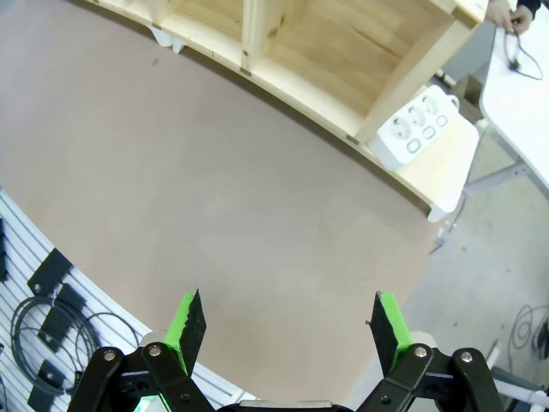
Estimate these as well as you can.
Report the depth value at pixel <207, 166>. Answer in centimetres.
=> Around 47.2 cm
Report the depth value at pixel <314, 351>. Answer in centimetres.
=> Around 44.3 cm
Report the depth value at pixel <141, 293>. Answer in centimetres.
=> Around 42.6 cm
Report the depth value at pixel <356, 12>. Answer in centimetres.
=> Around 41.6 cm
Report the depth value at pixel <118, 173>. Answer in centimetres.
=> Around 45.2 cm
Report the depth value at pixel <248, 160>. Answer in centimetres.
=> Around 48.1 cm
